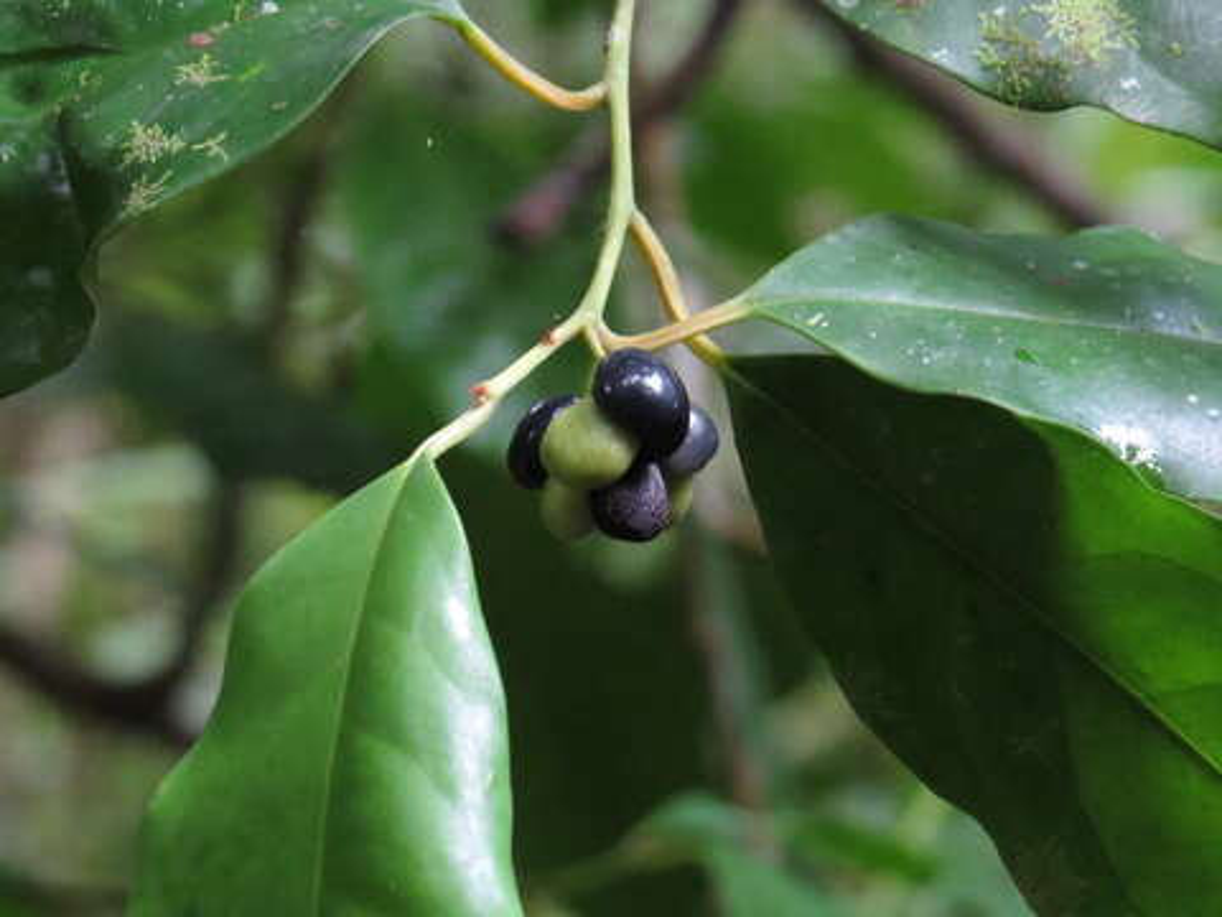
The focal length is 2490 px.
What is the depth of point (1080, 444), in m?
0.196
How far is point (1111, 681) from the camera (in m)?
0.199
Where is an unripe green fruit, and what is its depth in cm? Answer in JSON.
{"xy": [586, 447], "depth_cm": 20.5}
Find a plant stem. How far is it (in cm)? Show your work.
Pixel: (670, 286)
Opposite edges: (632, 215), (711, 362)
Size in the image = sqrt((711 - 632)**2 + (362 - 215)**2) = 167 px
Real size ~ 1.5 cm
Distance = focal length * real size / size in the image = 2490 * 1.5 / 167 = 22.4 cm
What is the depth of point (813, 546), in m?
0.213
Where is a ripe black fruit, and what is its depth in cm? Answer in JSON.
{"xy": [642, 401], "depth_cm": 20.4}
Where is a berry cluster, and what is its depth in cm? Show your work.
Pixel: (614, 452)
Opposite edges: (525, 487), (698, 408)
Size in the image = sqrt((698 - 525)**2 + (487 - 408)**2) = 190 px
Real size ~ 1.6 cm
Distance = focal length * real size / size in the image = 2490 * 1.6 / 190 = 21.0 cm
